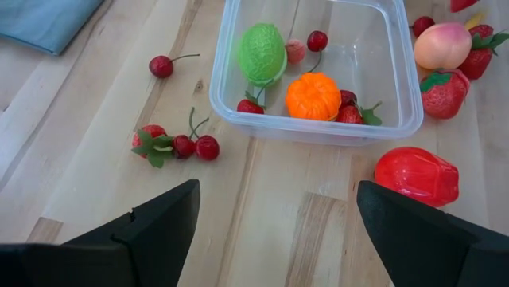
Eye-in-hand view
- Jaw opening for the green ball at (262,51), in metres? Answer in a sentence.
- In reality, the green ball at (262,51) is 0.05 metres wide.
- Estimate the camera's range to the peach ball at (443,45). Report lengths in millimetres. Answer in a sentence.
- Relative to the camera, the peach ball at (443,45) sits at a depth of 269 millimetres.
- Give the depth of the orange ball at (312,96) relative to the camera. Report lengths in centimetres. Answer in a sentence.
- The orange ball at (312,96) lies at roughly 23 centimetres from the camera.
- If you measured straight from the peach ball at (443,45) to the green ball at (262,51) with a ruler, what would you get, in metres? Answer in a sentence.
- Going straight from the peach ball at (443,45) to the green ball at (262,51) covers 0.20 metres.
